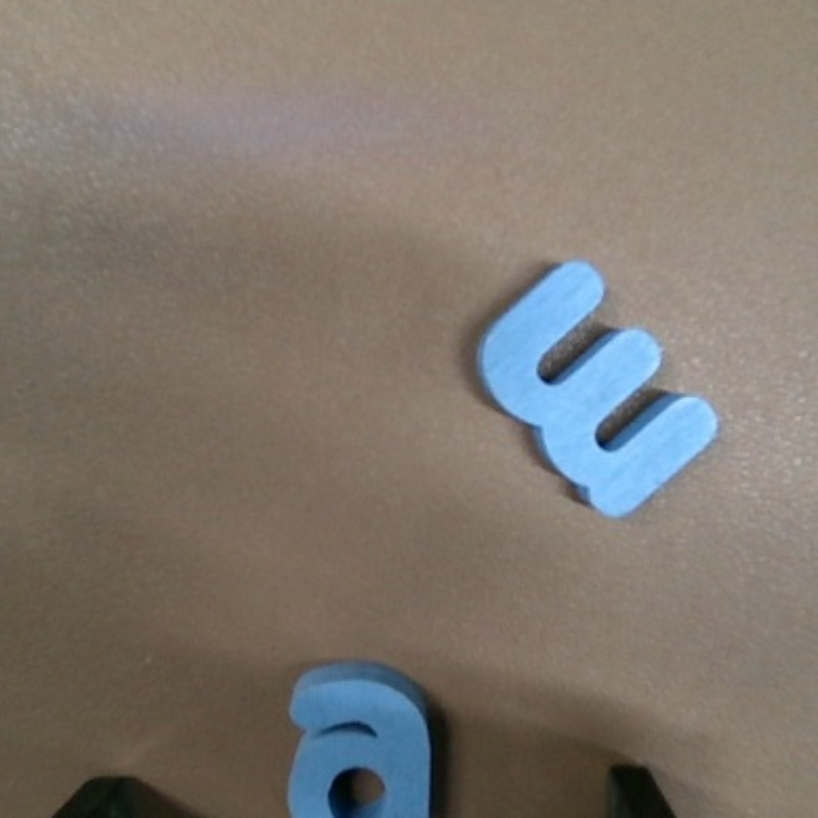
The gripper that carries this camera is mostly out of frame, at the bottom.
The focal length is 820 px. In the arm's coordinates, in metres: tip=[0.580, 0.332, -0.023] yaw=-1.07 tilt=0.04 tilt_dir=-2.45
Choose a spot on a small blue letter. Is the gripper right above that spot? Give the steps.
Small blue letter: at (360, 713)
Spot straight below the gripper: (369, 780)
Gap right in the image ≈ 0.000 m
Gap up in the image ≈ 0.027 m
Image right, in the arm's axes = (cos(yaw), sin(yaw)) = (cos(-1.07), sin(-1.07)) = (0.480, -0.877)
Image up, in the arm's axes = (-sin(yaw), cos(yaw)) = (0.877, 0.480)
Move = gap right · image right + gap up · image up = 0.000 · (0.480, -0.877) + 0.027 · (0.877, 0.480) = (0.024, 0.013) m
Target = tip + move = (0.580, 0.332) + (0.024, 0.013) = (0.604, 0.345) m
Distance to move = √(0.024² + 0.013²) = 0.027 m
Lined up (within 0.02 m)? 0.027 ≥ 0.02, so no
